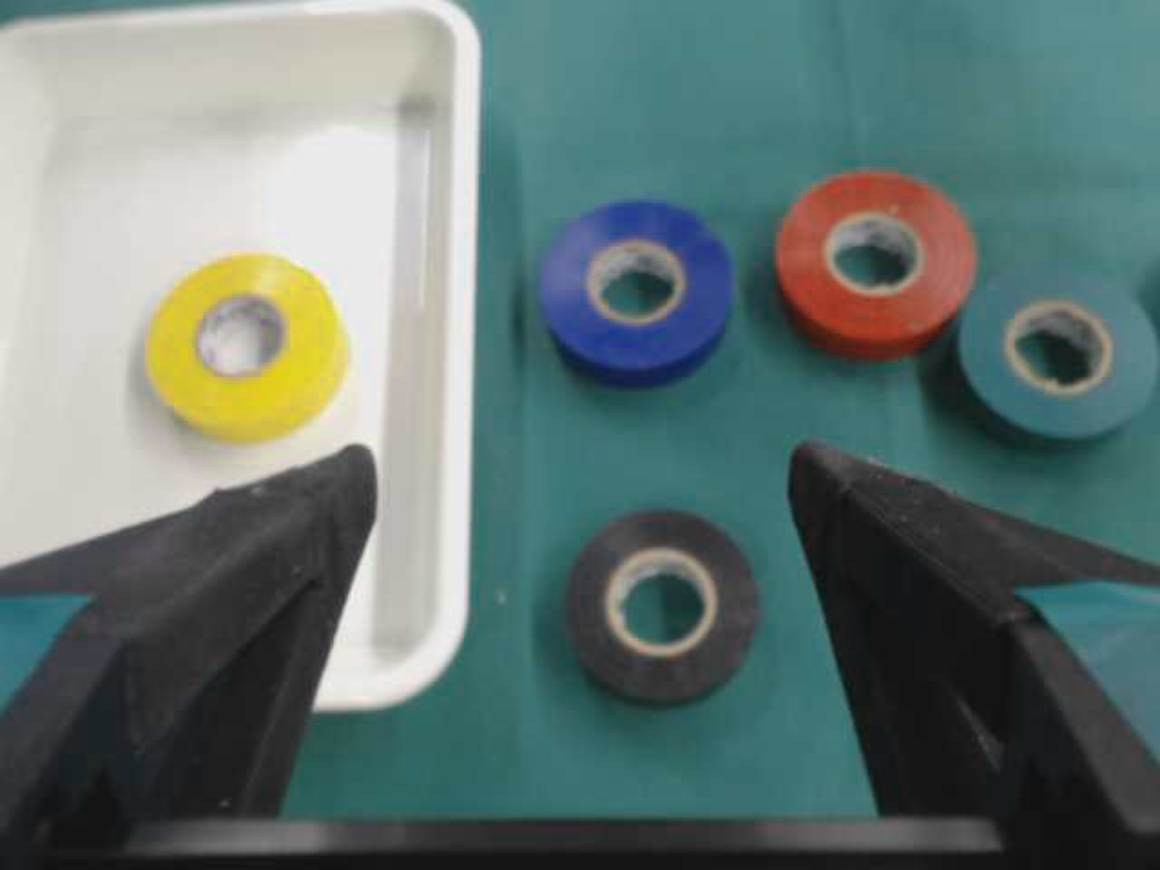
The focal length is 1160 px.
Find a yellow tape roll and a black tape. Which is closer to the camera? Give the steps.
Yellow tape roll: pixel (247, 354), depth ≈ 44.8 cm
Black tape: pixel (638, 542), depth ≈ 40.3 cm
Depths: 40.3 < 44.8
Closer to the camera: black tape
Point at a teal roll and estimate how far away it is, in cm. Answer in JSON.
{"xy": [1034, 316], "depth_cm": 42.6}
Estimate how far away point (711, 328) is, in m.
0.433
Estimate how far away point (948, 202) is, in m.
0.444
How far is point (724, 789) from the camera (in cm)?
38.7
